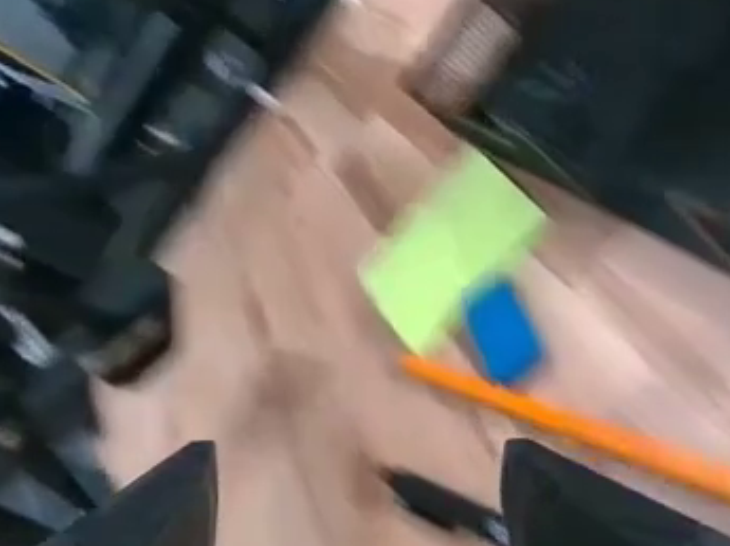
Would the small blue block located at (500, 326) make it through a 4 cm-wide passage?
yes
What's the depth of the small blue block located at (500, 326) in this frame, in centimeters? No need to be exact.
25 cm
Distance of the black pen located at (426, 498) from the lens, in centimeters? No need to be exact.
24 cm
